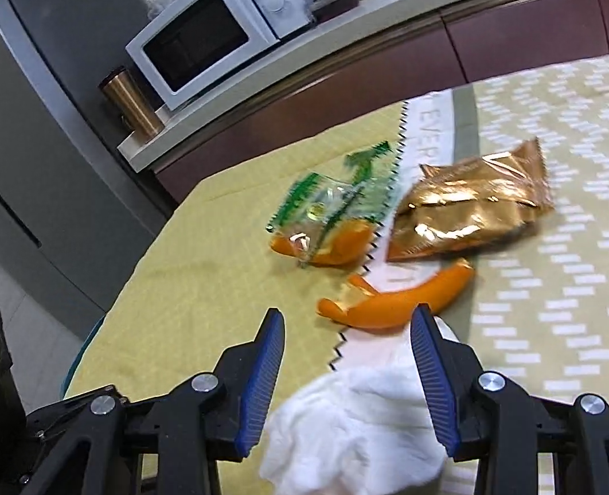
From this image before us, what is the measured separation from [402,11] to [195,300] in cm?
54.8

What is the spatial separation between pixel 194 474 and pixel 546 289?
0.16 m

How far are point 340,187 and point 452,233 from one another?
0.08 metres

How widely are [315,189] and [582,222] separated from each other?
16.9cm

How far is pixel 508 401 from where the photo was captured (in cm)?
6.5

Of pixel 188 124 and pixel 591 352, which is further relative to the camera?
pixel 188 124

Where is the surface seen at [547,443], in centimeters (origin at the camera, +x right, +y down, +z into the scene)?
(5.5, 4.8, 5.8)

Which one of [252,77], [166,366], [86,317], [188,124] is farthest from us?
[86,317]

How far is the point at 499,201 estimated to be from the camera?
0.17m

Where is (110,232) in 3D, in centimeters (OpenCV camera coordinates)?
(-50.7, -3.3, 82.0)

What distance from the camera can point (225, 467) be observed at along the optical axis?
0.566ft

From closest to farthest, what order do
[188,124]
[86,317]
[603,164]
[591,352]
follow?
[591,352] < [603,164] < [188,124] < [86,317]

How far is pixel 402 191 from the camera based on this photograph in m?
0.25

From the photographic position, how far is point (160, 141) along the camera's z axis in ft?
2.39

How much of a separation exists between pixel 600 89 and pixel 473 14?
39.5cm

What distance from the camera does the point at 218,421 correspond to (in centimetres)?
7.4

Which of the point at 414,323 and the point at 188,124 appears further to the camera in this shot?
the point at 188,124

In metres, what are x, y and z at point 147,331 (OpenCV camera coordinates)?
(-0.159, 0.084, 0.322)

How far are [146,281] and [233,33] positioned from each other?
0.63 m

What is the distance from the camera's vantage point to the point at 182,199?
33.12 inches

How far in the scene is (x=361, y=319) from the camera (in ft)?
0.61

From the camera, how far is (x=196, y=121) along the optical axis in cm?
68.7

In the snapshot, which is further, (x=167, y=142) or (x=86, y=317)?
(x=86, y=317)
